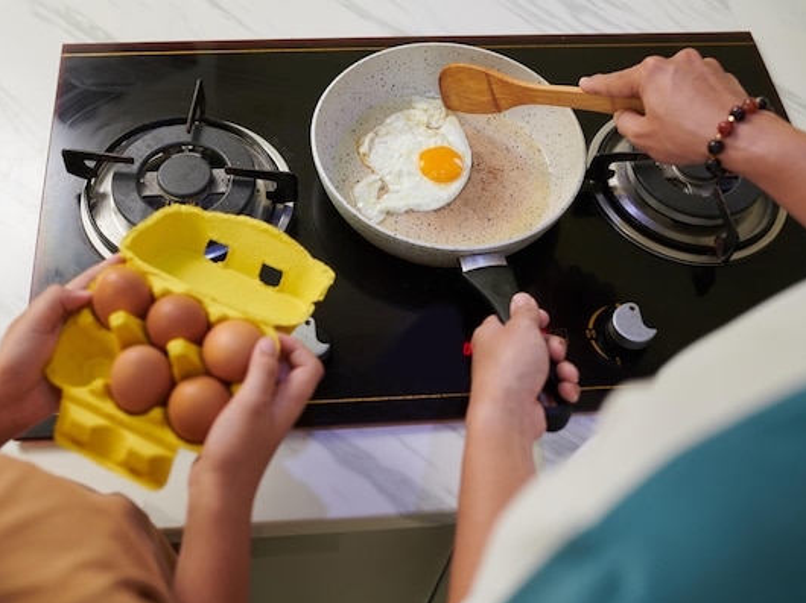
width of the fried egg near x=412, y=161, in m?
That'd be about 0.097 m.
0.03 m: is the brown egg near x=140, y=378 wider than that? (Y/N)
Y.
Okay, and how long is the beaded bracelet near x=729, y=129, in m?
It measures roughly 0.070 m.
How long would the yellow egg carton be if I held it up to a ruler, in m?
Roughly 0.222 m at its longest.
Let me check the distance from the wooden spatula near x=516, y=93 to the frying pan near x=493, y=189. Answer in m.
Somewhere around 0.091 m.
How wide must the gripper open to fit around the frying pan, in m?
Close to 0.212 m.
